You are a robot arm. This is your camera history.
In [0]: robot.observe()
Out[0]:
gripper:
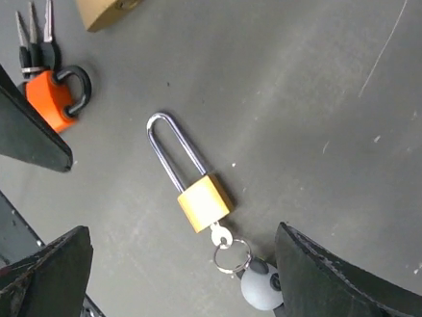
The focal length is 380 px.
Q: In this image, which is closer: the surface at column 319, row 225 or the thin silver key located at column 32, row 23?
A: The surface at column 319, row 225.
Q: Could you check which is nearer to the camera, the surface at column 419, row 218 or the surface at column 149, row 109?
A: I'd say the surface at column 419, row 218.
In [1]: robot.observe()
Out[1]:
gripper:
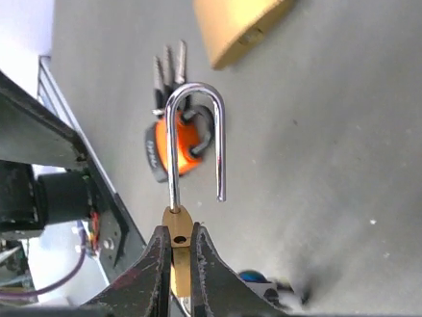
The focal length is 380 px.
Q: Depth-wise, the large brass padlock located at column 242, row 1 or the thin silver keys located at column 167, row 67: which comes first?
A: That would be the large brass padlock.
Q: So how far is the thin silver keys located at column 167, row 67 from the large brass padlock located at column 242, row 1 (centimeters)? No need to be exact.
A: That's roughly 11cm.
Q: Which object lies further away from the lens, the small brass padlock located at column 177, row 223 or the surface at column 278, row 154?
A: That would be the surface at column 278, row 154.
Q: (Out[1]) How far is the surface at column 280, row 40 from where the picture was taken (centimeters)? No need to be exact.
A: I'd estimate 21cm.
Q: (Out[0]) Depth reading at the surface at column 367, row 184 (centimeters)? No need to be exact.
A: It's roughly 19cm from the lens.
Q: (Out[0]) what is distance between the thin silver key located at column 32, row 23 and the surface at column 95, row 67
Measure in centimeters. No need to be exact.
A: The distance is about 8cm.
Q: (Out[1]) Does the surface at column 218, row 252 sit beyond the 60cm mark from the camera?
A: No.
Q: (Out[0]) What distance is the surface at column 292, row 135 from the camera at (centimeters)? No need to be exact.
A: Maybe 20cm.
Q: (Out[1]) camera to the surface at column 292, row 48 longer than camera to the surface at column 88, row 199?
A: No.
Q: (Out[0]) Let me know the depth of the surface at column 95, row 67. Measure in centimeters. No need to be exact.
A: Close to 27cm.
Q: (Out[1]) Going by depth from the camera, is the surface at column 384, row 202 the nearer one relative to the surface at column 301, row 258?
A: Yes.
